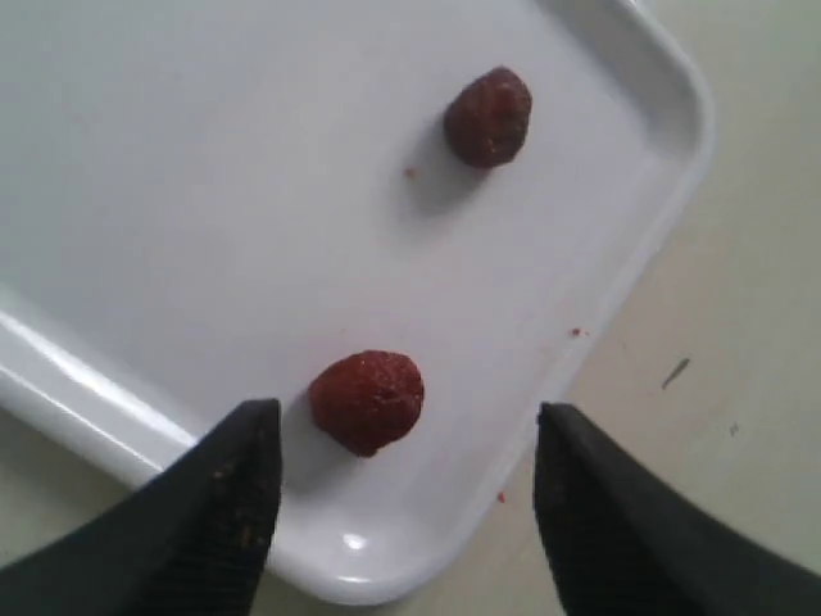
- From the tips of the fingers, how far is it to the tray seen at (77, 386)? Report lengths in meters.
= 0.085
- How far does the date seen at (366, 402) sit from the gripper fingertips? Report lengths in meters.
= 0.036
